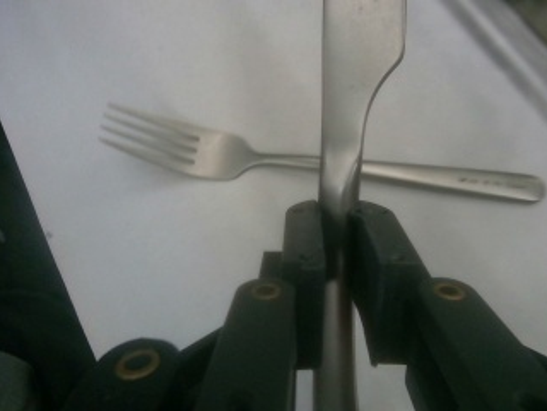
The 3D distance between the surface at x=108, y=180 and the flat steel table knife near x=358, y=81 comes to 13.5 cm.
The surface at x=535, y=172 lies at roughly 15.7 cm from the camera.
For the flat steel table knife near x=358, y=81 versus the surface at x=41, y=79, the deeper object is the surface at x=41, y=79.
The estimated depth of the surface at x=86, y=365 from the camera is 23.2 cm.
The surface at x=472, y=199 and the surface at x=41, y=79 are 22.2 cm apart.
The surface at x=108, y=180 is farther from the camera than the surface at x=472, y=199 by 2.6 cm.
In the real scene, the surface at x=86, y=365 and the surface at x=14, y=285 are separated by 6.8 cm, point to point.
